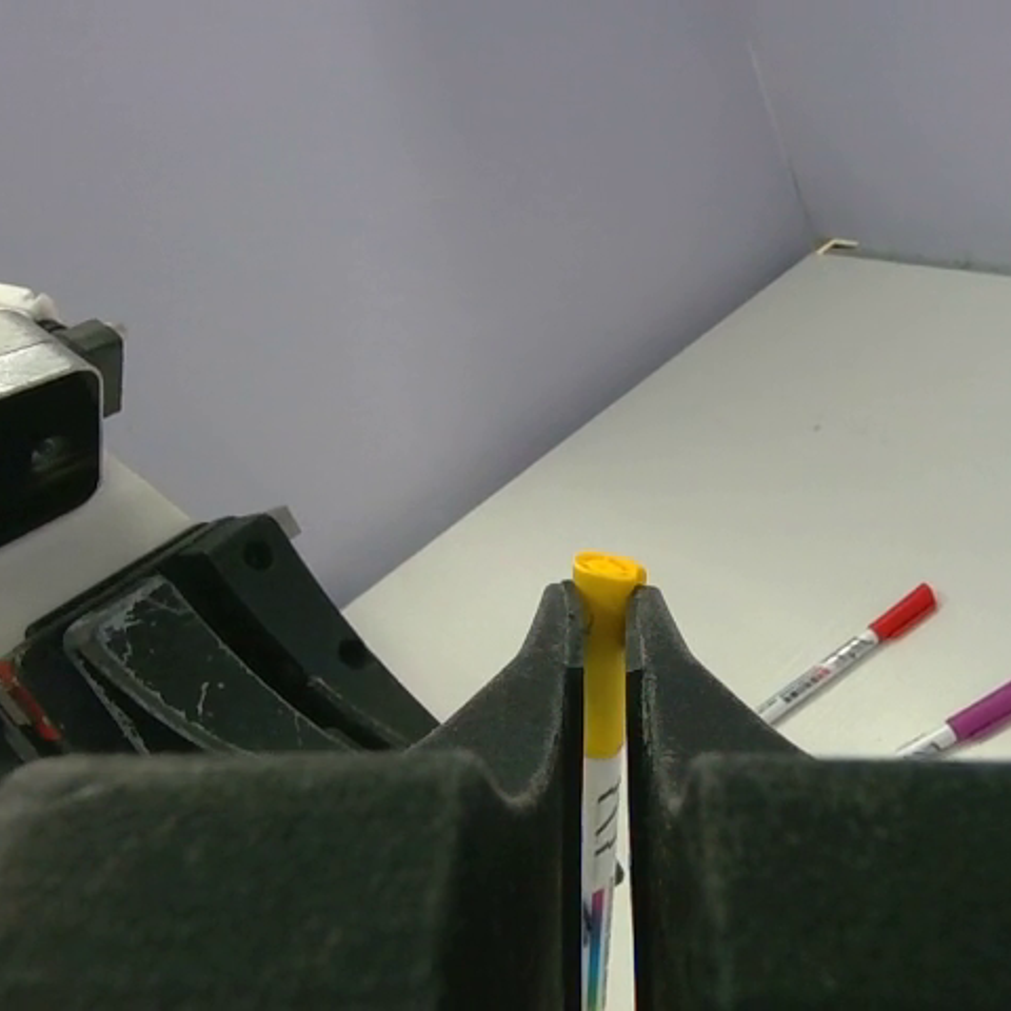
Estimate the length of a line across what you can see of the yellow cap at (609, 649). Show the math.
Real size ≈ 3.3 cm
Opposite edges: (609, 554), (609, 755)
Size in pixels = 755 − 554 = 201 px
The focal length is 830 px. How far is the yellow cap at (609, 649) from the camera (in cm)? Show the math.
Distance = focal length × real size ÷ size in pixels = 830 × 3.3 ÷ 201 = 13.6 cm
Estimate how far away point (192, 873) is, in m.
0.032
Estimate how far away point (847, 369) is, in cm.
67.2
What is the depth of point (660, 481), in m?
0.670
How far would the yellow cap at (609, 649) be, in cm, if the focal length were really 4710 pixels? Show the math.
Distance = focal length × real size ÷ size in pixels = 4710 × 3.3 ÷ 201 = 77.3 cm
